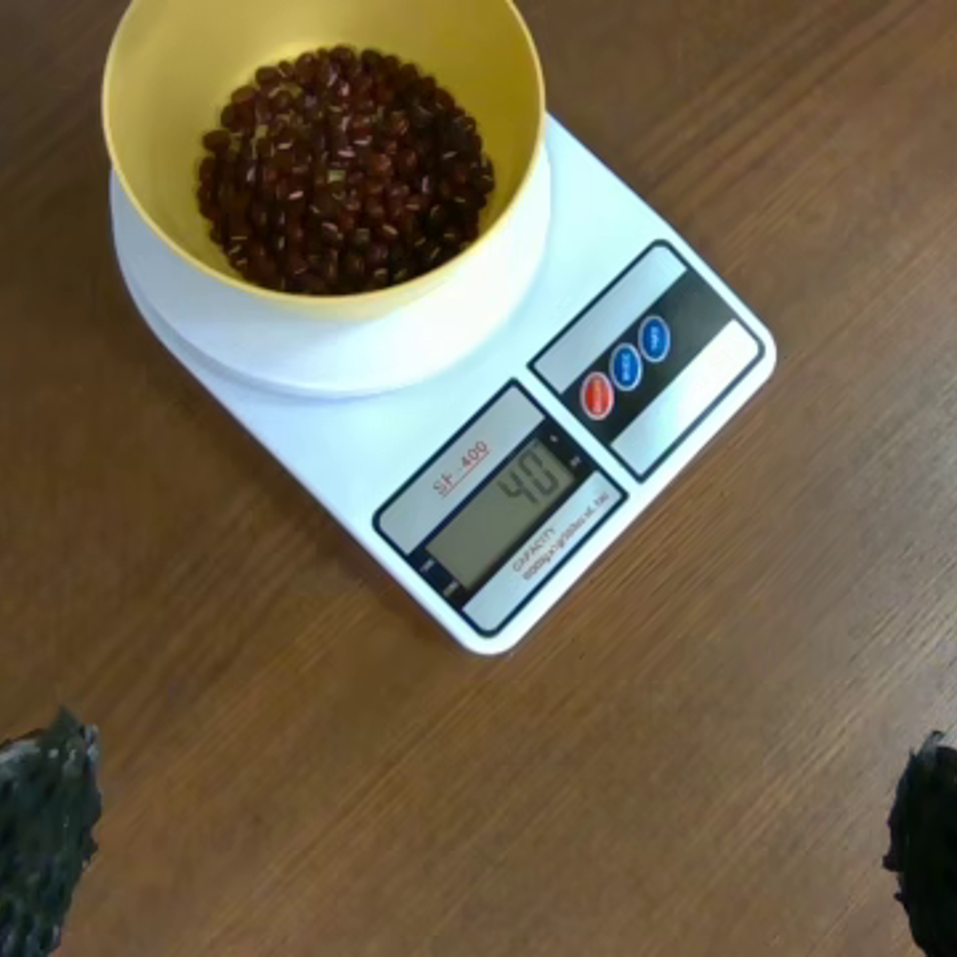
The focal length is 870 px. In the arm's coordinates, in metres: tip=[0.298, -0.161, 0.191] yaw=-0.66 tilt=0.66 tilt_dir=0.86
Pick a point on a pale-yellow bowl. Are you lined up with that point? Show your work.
Pale-yellow bowl: at (192, 43)
Going straight down, the gripper lands at: (481, 697)
Error right in the picture: about -0.090 m
Error up in the picture: about 0.191 m
Picture right, in the arm's axes = (cos(yaw), sin(yaw)) = (cos(-0.66), sin(-0.66)) = (0.790, -0.613)
Picture up, in the arm's axes = (-sin(yaw), cos(yaw)) = (0.613, 0.790)
Move = error right * picture right + error up * picture up = -0.090 * (0.790, -0.613) + 0.191 * (0.613, 0.790) = (0.046, 0.206) m
New position = tip + move = (0.298, -0.161) + (0.046, 0.206) = (0.344, 0.045) m
Length of the move = sqrt(0.046^2 + 0.206^2) = 0.211 m
Lined up (within 0.02 m)? 0.211 >= 0.02, so no
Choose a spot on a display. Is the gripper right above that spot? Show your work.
Display: at (527, 487)
Going straight down, the gripper lands at: (481, 697)
Error right in the picture: about 0.014 m
Error up in the picture: about 0.069 m
Picture right, in the arm's axes = (cos(yaw), sin(yaw)) = (cos(-0.66), sin(-0.66)) = (0.790, -0.613)
Picture up, in the arm's axes = (-sin(yaw), cos(yaw)) = (0.613, 0.790)
Move = error right * picture right + error up * picture up = 0.014 * (0.790, -0.613) + 0.069 * (0.613, 0.790) = (0.053, 0.046) m
New position = tip + move = (0.298, -0.161) + (0.053, 0.046) = (0.351, -0.115) m
Length of the move = sqrt(0.053^2 + 0.046^2) = 0.070 m
Lined up (within 0.02 m)? 0.070 >= 0.02, so no
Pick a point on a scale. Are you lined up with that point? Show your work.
Scale: at (487, 421)
Going straight down, the gripper lands at: (481, 697)
Error right in the picture: about 0.000 m
Error up in the picture: about 0.090 m
Picture right, in the arm's axes = (cos(yaw), sin(yaw)) = (cos(-0.66), sin(-0.66)) = (0.790, -0.613)
Picture up, in the arm's axes = (-sin(yaw), cos(yaw)) = (0.613, 0.790)
Move = error right * picture right + error up * picture up = 0.000 * (0.790, -0.613) + 0.090 * (0.613, 0.790) = (0.055, 0.071) m
New position = tip + move = (0.298, -0.161) + (0.055, 0.071) = (0.353, -0.090) m
Length of the move = sqrt(0.055^2 + 0.071^2) = 0.090 m
Lined up (within 0.02 m)? 0.090 >= 0.02, so no
